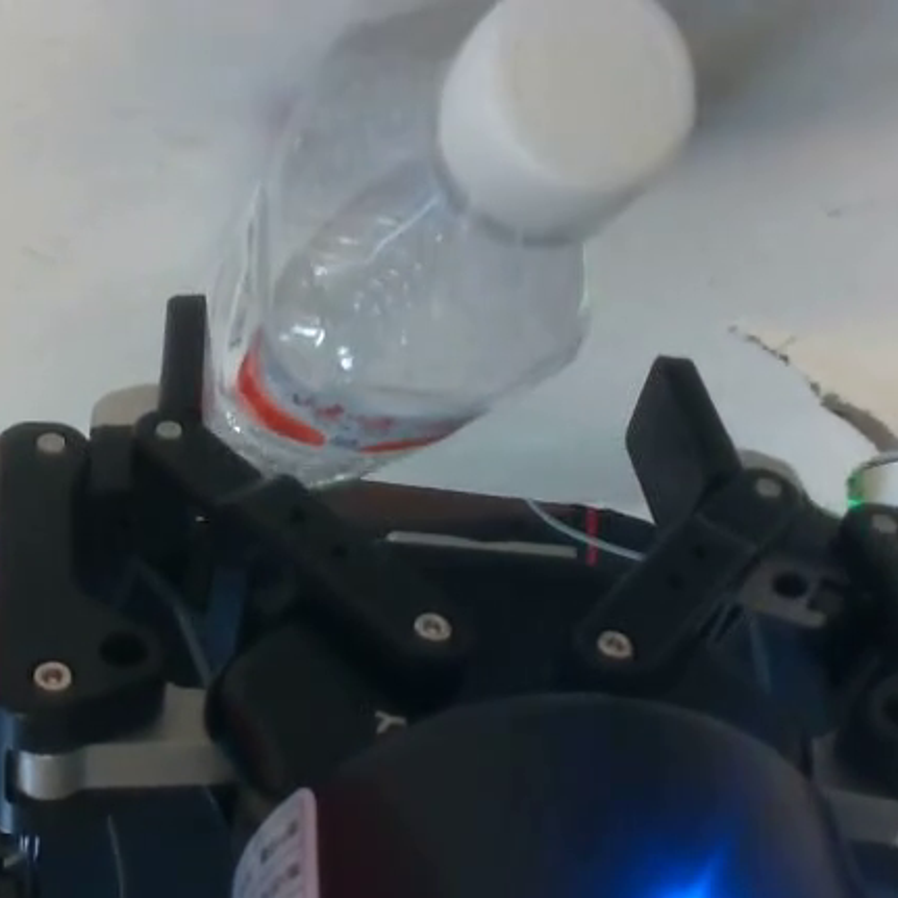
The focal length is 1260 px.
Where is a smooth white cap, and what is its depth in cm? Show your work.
Pixel: (563, 94)
Opposite edges: (438, 120), (694, 120)
Size in the image = 694 - 438 = 256 px
Actual size ~ 3.4 cm
Distance = focal length * actual size / size in the image = 1260 * 3.4 / 256 = 16.7 cm
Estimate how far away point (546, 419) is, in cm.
57.6
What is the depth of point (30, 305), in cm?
41.1
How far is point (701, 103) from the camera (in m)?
0.253
